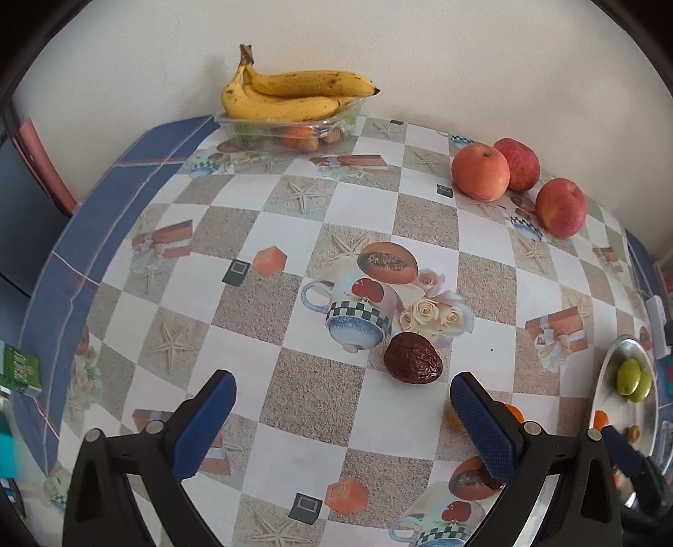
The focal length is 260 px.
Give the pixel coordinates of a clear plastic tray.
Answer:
(261, 126)

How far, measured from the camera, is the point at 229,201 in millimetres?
251

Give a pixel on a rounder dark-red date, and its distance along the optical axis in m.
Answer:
[412, 357], 0.159 m

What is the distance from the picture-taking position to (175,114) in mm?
369

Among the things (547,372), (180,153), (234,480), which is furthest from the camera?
(180,153)

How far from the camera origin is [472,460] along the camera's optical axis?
0.496 feet

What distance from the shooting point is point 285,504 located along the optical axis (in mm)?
138

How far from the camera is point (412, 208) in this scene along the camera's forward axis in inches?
9.70

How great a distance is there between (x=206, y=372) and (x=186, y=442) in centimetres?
13.2

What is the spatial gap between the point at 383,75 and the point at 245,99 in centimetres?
20.1

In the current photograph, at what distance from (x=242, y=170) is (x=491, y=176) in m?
0.29

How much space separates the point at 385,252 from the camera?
0.23m

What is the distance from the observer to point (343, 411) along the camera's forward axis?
17.1 cm

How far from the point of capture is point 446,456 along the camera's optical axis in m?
0.15

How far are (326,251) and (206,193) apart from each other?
17.3cm

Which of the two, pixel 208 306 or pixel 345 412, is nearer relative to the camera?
pixel 345 412

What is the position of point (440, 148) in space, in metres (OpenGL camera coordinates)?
(0.144, 0.213, -0.310)

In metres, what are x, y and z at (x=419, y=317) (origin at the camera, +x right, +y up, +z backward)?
(0.064, -0.018, -0.202)

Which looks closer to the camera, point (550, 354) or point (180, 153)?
point (550, 354)
